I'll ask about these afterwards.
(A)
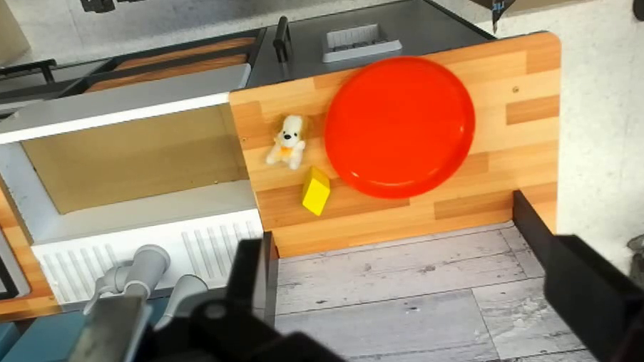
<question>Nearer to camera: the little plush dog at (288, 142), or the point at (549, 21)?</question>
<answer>The little plush dog at (288, 142).</answer>
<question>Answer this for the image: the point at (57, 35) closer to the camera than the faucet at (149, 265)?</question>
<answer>No.</answer>
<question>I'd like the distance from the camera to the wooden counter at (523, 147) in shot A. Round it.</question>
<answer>65 centimetres.</answer>
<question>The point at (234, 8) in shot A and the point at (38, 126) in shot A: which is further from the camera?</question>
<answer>The point at (234, 8) in shot A.</answer>
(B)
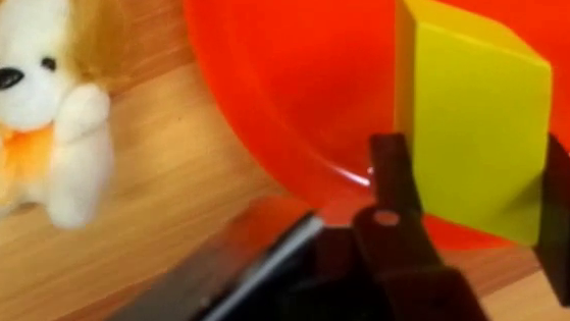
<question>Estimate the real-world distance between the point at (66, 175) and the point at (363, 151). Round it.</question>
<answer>9 centimetres.</answer>
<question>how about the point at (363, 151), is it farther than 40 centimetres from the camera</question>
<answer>No.</answer>
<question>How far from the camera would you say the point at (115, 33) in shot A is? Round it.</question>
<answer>118 centimetres.</answer>
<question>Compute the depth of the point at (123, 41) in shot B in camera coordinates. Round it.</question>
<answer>20 centimetres.</answer>
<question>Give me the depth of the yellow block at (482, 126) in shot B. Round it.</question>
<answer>15 centimetres.</answer>
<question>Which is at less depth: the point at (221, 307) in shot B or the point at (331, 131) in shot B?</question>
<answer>The point at (221, 307) in shot B.</answer>
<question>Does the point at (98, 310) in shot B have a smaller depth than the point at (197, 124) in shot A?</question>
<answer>Yes.</answer>
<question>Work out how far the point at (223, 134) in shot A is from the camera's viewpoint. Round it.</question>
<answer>76 centimetres.</answer>
